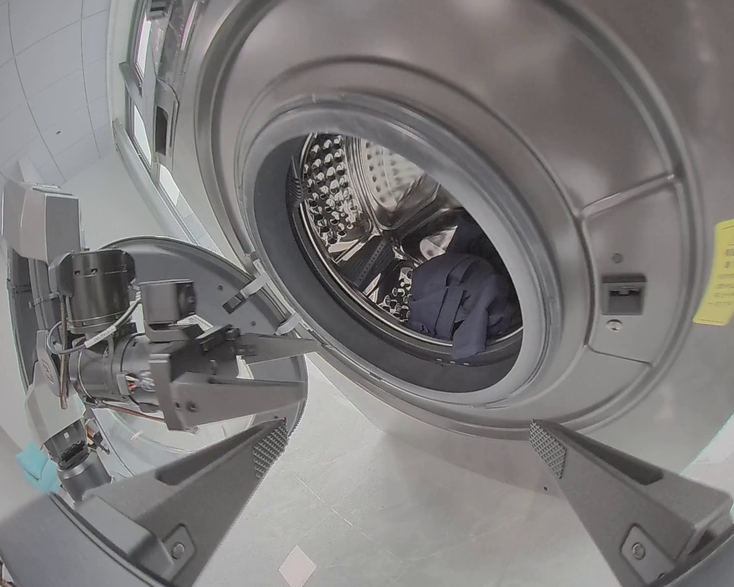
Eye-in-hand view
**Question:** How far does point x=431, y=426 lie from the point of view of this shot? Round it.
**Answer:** 37 centimeters from the camera.

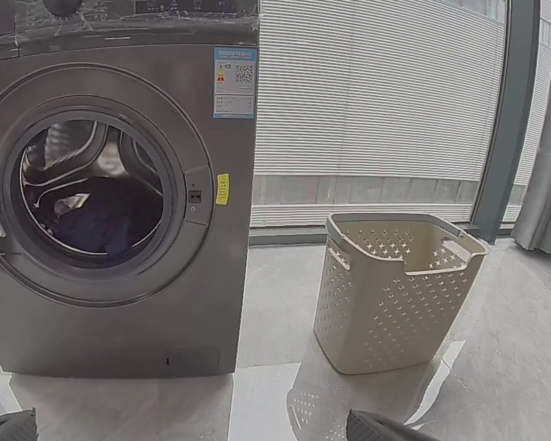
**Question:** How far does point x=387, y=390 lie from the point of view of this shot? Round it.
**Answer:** 79 centimeters from the camera.

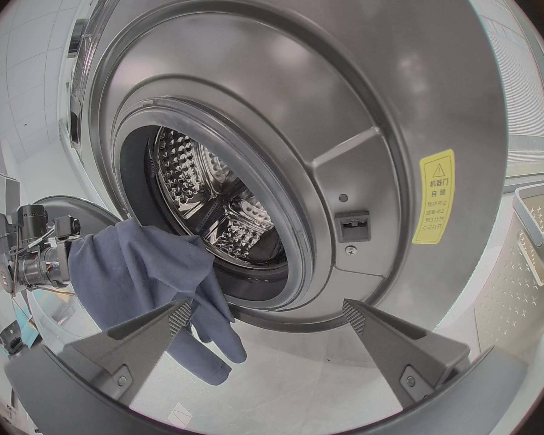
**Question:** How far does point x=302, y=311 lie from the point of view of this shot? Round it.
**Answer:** 20 centimeters from the camera.

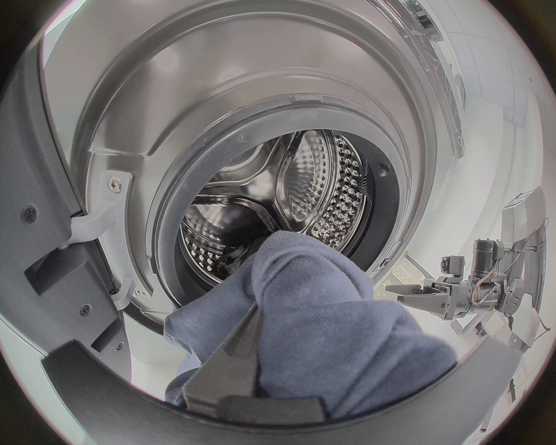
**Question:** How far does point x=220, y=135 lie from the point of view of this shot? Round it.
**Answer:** 7 centimeters from the camera.

